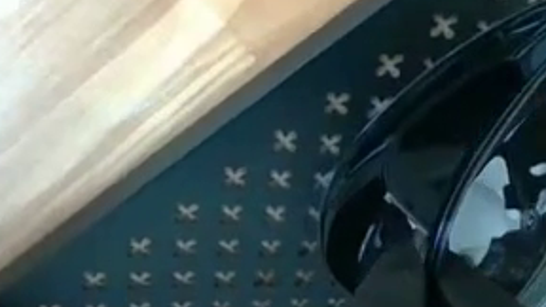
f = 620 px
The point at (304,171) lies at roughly 0.160 m from the camera.
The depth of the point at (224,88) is 0.148 m.
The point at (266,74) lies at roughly 0.146 m from the camera.
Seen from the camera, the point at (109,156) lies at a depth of 0.154 m.
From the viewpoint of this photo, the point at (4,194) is 0.157 m away.
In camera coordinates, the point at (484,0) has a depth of 0.138 m.
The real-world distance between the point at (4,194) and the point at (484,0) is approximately 0.122 m.
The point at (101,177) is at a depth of 0.157 m.
